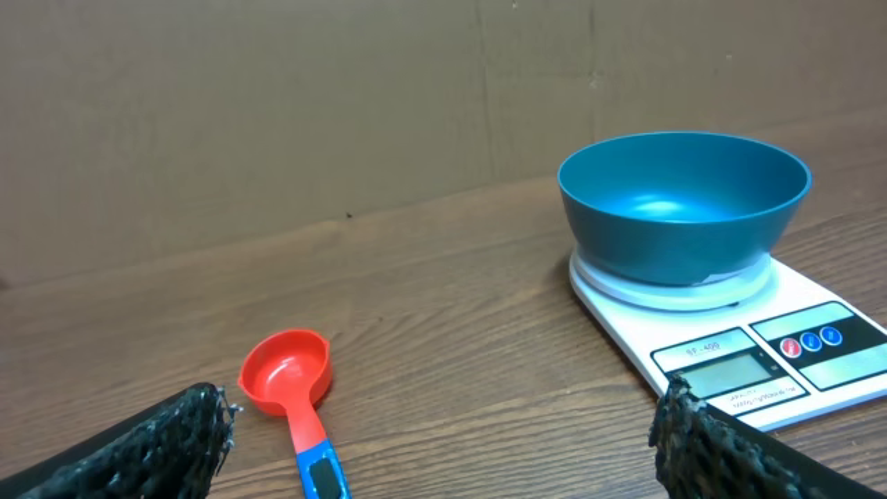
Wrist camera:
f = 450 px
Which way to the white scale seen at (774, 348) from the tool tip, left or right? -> right
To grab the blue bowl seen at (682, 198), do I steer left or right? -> right
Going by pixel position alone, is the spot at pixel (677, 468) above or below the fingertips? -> below
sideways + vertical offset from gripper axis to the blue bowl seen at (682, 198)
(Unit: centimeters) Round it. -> 21cm to the right; 6cm down
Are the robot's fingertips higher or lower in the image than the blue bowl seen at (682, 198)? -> lower
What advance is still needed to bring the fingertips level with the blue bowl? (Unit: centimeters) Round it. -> 31cm
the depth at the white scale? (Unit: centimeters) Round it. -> 28cm
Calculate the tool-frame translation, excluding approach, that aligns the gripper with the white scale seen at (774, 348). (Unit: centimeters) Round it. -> 21cm to the right; 11cm down
